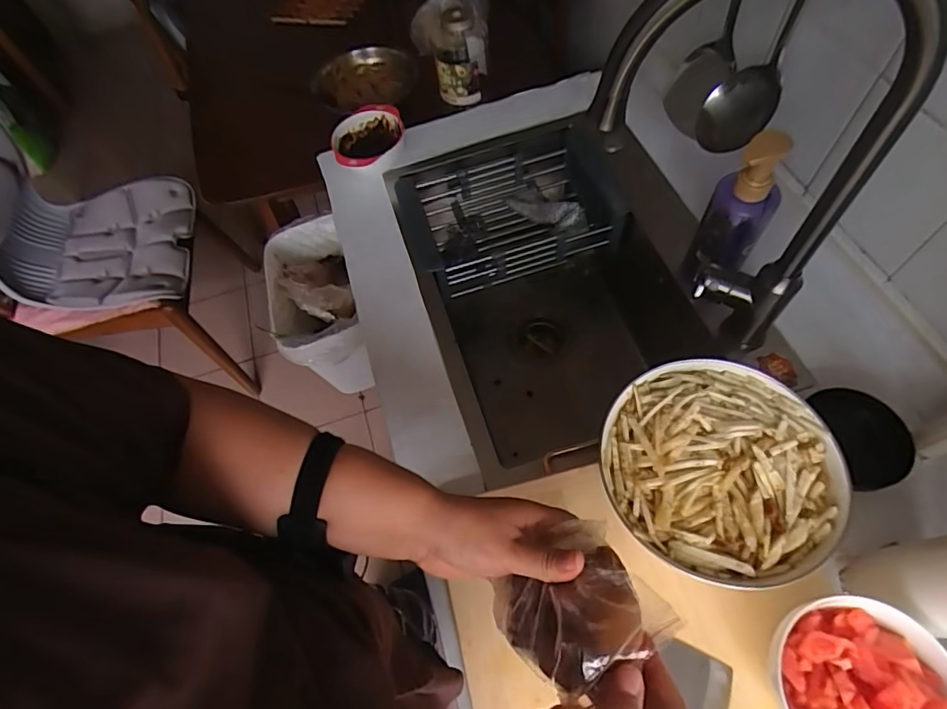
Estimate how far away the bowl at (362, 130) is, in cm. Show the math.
Opposite edges: (334, 158), (400, 114)
True span ≈ 12.5 cm
Apparent span = √((400 − 334)² + (158 − 114)²) = 79 px
Focal length ≈ 510 px
Distance = focal length × true span ÷ apparent span = 510 × 12.5 ÷ 79 = 80.7 cm
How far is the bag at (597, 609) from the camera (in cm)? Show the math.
Opposite edges: (539, 528), (648, 658)
True span ≈ 11.6 cm
Apparent span = √((648 − 539)² + (658 − 528)²) = 170 px
Distance = focal length × true span ÷ apparent span = 510 × 11.6 ÷ 170 = 34.8 cm
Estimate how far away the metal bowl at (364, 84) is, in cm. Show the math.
Opposite edges: (311, 89), (417, 69)
True span ≈ 20.1 cm
Apparent span = √((417 − 311)² + (89 − 69)²) = 108 px
Distance = focal length × true span ÷ apparent span = 510 × 20.1 ÷ 108 = 94.9 cm
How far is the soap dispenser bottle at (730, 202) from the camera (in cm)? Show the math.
Opposite edges: (787, 133), (693, 296)
True span ≈ 21.4 cm
Apparent span = √((787 − 693)² + (296 − 133)²) = 188 px
Distance = focal length × true span ÷ apparent span = 510 × 21.4 ÷ 188 = 58.1 cm
